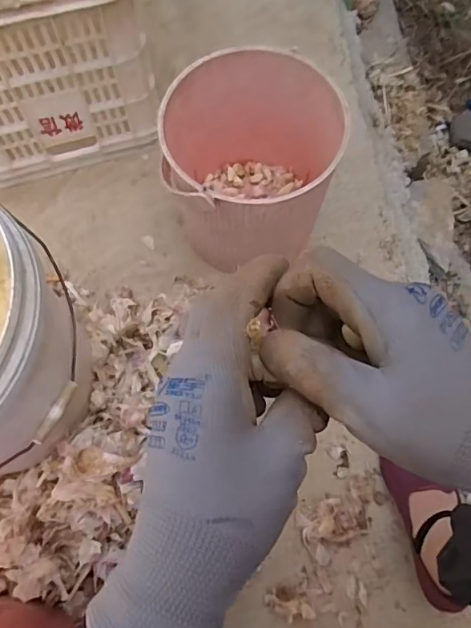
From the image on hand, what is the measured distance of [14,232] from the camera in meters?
0.467

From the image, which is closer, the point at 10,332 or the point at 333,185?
the point at 10,332

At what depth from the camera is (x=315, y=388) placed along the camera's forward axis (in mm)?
201

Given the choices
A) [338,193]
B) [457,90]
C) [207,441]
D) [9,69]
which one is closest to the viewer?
[207,441]

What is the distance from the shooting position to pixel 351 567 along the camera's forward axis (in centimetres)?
67.1

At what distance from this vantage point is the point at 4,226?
0.460 meters

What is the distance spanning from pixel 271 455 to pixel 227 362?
0.137 feet

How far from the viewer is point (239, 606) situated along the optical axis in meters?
0.646

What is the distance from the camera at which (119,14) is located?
0.672 m

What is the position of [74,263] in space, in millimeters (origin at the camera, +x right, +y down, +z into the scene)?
(-277, -86, 814)

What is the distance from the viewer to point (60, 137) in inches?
32.87

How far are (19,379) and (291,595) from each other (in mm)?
466

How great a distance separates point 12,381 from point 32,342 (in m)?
0.040

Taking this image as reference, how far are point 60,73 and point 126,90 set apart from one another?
10.7 cm

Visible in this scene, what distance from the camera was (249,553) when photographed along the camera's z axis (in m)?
0.185

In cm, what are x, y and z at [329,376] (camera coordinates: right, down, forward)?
(3.9, 2.6, 19.7)

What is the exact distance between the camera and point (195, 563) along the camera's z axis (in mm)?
178

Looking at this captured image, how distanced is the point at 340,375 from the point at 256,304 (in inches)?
1.94

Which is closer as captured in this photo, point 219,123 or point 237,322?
point 237,322

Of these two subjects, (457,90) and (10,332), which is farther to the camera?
(457,90)

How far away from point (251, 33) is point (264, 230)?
0.604 m

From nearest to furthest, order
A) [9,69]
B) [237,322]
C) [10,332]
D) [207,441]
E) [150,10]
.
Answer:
[207,441], [237,322], [10,332], [9,69], [150,10]

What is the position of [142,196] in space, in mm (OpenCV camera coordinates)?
(-172, -219, 884)
